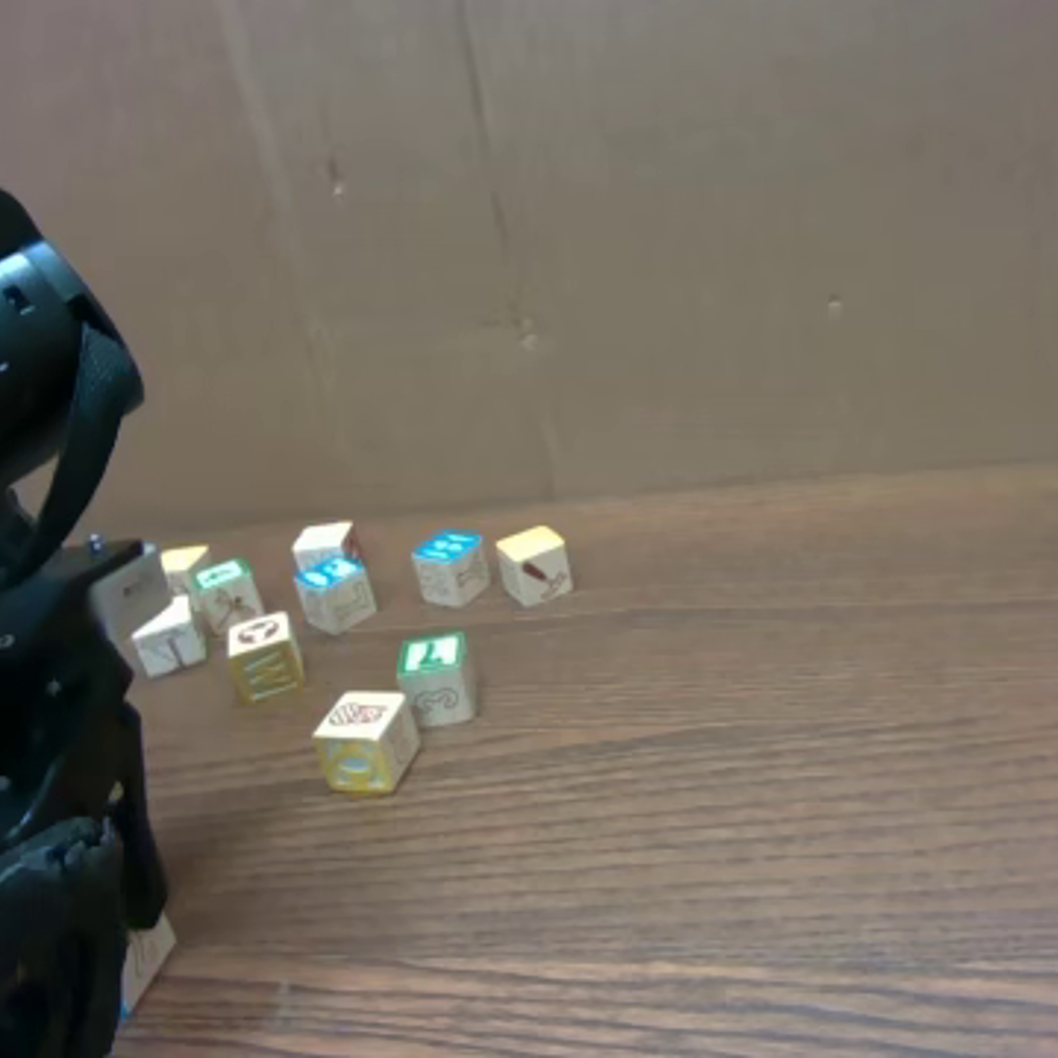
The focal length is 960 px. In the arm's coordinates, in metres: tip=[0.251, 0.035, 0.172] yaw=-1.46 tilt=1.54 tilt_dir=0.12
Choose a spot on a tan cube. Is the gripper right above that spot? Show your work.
Tan cube: at (263, 648)
Where the gripper would land: below the image
Gap right in the image: about -0.208 m
Gap up in the image: about 0.324 m
Image right, in the arm's axes = (cos(yaw), sin(yaw)) = (cos(-1.46), sin(-1.46)) = (0.111, -0.994)
Image up, in the arm's axes = (-sin(yaw), cos(yaw)) = (0.994, 0.111)
Move = gap right * image right + gap up * image up = -0.208 * (0.111, -0.994) + 0.324 * (0.994, 0.111) = (0.299, 0.243) m
New position = tip + move = (0.251, 0.035) + (0.299, 0.243) = (0.550, 0.278) m
Distance to move = sqrt(0.299^2 + 0.243^2) = 0.385 m
Lined up (within 0.02 m)? 0.385 >= 0.02, so no
